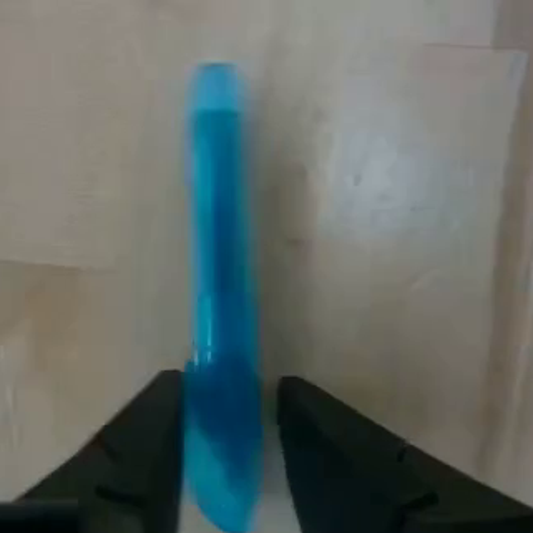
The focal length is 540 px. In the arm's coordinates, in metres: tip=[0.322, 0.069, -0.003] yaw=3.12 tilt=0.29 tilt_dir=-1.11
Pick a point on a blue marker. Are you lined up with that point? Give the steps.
Blue marker: at (216, 299)
Where the gripper would land: (238, 397)
Offset right in the image: about -0.003 m
Offset up in the image: about 0.021 m
Image right, in the arm's axes = (cos(yaw), sin(yaw)) = (cos(3.12), sin(3.12)) = (-1.000, 0.022)
Image up, in the arm's axes = (-sin(yaw), cos(yaw)) = (-0.022, -1.000)
Move = offset right * image right + offset up * image up = -0.003 * (-1.000, 0.022) + 0.021 * (-0.022, -1.000) = (0.003, -0.021) m
New position = tip + move = (0.322, 0.069) + (0.003, -0.021) = (0.325, 0.048) m
Distance to move = sqrt(0.003^2 + (-0.021)^2) = 0.021 m
Lined up (within 0.02 m)? 0.021 >= 0.02, so no
